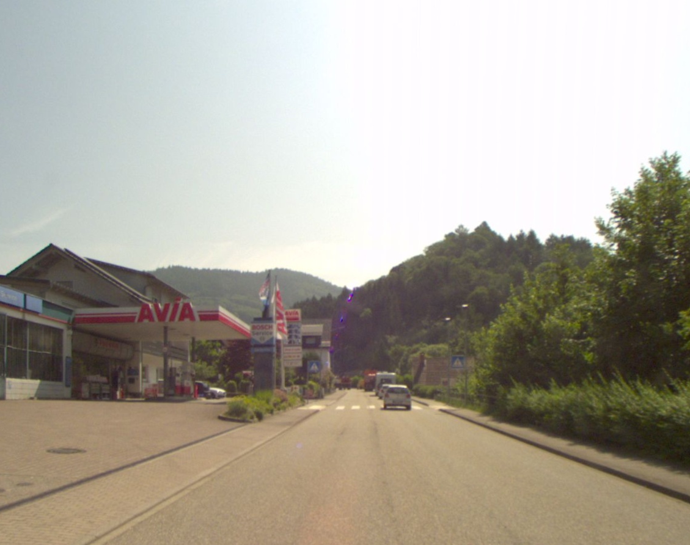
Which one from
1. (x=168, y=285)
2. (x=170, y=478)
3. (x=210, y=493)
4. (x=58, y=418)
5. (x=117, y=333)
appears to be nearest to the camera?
(x=210, y=493)

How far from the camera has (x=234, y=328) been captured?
30971 mm

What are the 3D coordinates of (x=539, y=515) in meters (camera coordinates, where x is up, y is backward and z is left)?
(-3.25, -7.09, -2.61)

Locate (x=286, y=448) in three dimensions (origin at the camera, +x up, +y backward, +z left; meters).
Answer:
(-4.79, -14.56, 1.63)

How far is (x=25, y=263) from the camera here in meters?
36.0

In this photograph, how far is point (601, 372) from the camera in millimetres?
16600

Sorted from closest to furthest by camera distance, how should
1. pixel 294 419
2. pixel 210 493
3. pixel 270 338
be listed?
pixel 210 493 → pixel 294 419 → pixel 270 338

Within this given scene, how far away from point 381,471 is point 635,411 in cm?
553

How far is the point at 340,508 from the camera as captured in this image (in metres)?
7.42

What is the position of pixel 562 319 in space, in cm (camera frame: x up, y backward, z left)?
(-192, -2169, -820)

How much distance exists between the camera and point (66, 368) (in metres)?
27.4

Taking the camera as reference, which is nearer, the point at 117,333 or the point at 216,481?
the point at 216,481

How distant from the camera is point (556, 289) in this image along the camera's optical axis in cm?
2492

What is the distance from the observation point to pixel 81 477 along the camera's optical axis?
8927 millimetres

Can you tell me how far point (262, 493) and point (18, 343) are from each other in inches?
955

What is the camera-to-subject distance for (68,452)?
11130 millimetres

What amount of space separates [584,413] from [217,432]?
10.7 meters

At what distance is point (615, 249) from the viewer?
1903 cm

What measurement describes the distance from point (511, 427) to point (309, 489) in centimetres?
1510

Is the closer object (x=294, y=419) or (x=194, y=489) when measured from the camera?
(x=194, y=489)

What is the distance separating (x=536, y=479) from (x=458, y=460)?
2397mm

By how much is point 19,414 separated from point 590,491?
1674cm

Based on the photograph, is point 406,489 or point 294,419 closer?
point 406,489
